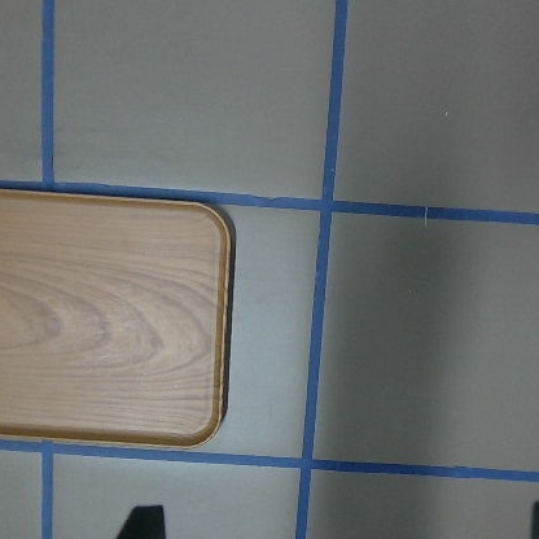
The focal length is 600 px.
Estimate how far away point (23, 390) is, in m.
0.546
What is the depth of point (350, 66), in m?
0.505
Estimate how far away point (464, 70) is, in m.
0.506
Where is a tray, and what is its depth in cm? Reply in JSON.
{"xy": [55, 315], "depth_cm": 53.5}
